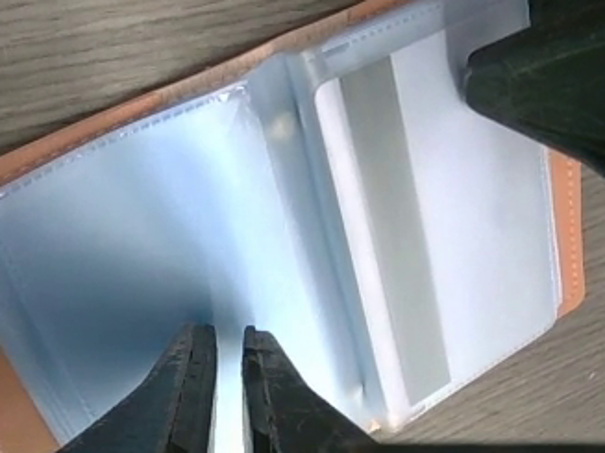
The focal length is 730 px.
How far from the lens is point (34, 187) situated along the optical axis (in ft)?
0.405

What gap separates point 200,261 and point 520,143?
3.30 inches

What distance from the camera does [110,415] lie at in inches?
3.70

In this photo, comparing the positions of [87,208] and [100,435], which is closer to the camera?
[100,435]

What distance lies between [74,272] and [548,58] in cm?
9.3

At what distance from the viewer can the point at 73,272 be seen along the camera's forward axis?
13.0 centimetres

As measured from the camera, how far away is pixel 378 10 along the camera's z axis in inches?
6.03

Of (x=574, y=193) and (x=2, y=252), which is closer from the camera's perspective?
(x=2, y=252)

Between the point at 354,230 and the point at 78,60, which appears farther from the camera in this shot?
the point at 354,230

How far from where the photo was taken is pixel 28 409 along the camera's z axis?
133 mm

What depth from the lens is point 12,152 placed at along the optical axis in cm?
12.4

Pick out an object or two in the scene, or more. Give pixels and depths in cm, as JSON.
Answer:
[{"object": "pale credit card", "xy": [463, 235], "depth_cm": 17.5}]

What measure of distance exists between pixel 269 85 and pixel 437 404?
0.109m

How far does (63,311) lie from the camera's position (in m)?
0.131

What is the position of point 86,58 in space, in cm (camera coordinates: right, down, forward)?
(-3.9, -3.0, 12.7)

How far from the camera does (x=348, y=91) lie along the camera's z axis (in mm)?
145

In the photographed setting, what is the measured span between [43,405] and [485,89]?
0.350 ft

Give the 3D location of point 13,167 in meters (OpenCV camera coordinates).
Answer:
(-0.050, -0.010, 0.124)
